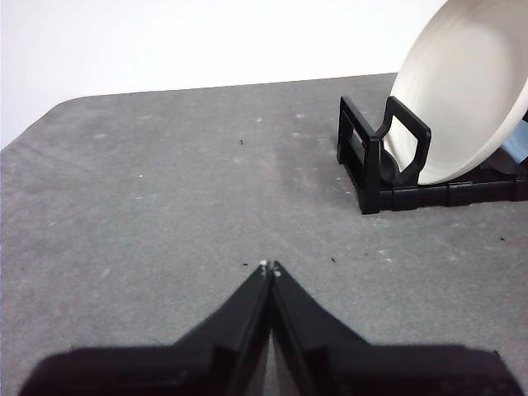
Distance from the claw tips to the plate at 463,77 is estimated at 35.2 cm.
